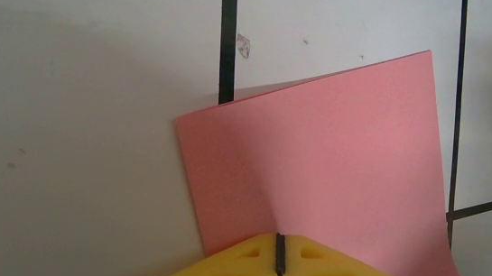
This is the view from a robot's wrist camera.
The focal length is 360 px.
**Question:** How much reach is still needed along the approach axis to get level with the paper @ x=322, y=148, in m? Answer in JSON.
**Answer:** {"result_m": 0.020}

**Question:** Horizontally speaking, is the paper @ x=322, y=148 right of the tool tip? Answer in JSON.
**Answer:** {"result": true}

